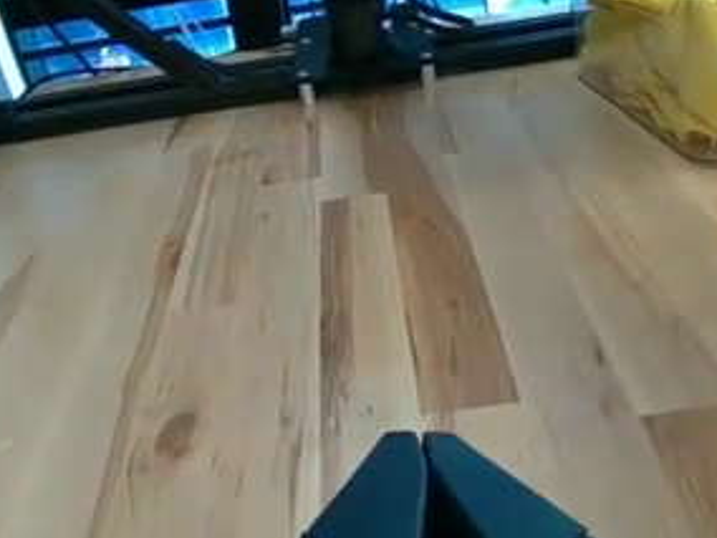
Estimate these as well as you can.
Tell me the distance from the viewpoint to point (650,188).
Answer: approx. 0.512 meters
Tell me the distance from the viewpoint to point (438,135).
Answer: approx. 0.634 meters
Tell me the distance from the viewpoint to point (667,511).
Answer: approx. 0.293 meters
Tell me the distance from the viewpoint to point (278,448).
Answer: approx. 0.351 meters
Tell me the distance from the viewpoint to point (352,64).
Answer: approx. 0.739 meters
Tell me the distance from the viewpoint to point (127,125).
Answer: approx. 0.765 meters
